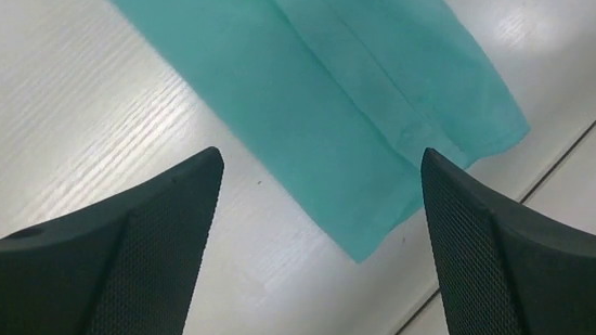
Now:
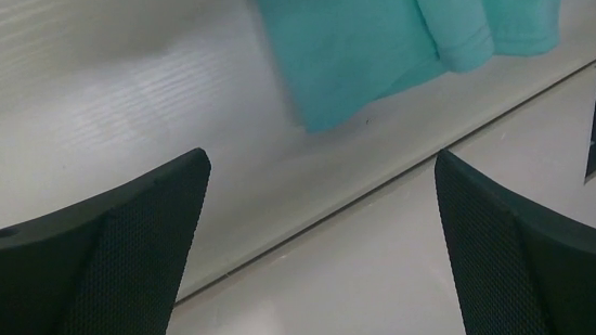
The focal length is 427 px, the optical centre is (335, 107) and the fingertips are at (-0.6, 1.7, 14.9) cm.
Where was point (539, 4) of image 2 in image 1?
[489, 114]
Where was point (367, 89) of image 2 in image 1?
[386, 220]
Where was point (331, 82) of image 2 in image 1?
[358, 224]
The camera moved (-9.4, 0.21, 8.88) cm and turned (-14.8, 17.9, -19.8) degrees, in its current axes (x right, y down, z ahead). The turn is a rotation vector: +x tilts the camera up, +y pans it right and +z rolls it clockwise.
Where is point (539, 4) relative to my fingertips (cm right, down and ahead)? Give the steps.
Match in image 1: (489, 114)
Lens distortion: small
Corrected for the turn = (489, 114) rotated by (14.8, -17.9, 19.8) degrees = (360, 34)
Shift in x = 360 - 539 = -179 px
Pixels from centre = 360 - 335 = 25 px
Depth = (focal length * move right - pixels from centre * move ahead) / shift = (427 * (-9.4) - 25 * 8.88) / (-179) = (-4013.8 - 222) / (-179) = -4235.8 / (-179) = 23.7 cm
Right of the camera = (x - centre x) * depth / focal length = (539 - 335) * 23.7 / 427 = 11.3 cm
Down from the camera = (y - centre y) * depth / focal length = (4 - 107) * 23.7 / 427 = -5.7 cm
From the fingertips = (right, down, depth) - fingertips = (11.3, -5.7, 23.7) - (-0.6, 1.7, 14.9) = (11.9, -7.4, 8.8) cm
Between the fingers? no
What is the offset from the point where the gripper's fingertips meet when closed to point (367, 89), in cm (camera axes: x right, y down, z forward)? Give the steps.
Match in image 1: (386, 220)
Lens distortion: small
Corrected for the turn = (386, 220) rotated by (14.8, -17.9, 19.8) degrees = (232, 97)
Shift in x = 232 - 367 = -135 px
Pixels from centre = 232 - 335 = -103 px
Depth = (focal length * move right - pixels from centre * move ahead) / shift = (427 * (-9.4) - (-103) * 8.88) / (-135) = (-4013.8 - (-914.64)) / (-135) = -3099.16 / (-135) = 23.0 cm
Right of the camera = (x - centre x) * depth / focal length = (367 - 335) * 23.0 / 427 = 1.7 cm
Down from the camera = (y - centre y) * depth / focal length = (89 - 107) * 23.0 / 427 = -1.0 cm
From the fingertips = (right, down, depth) - fingertips = (1.7, -1.0, 23.0) - (-0.6, 1.7, 14.9) = (2.3, -2.7, 8.1) cm
Between the fingers? no
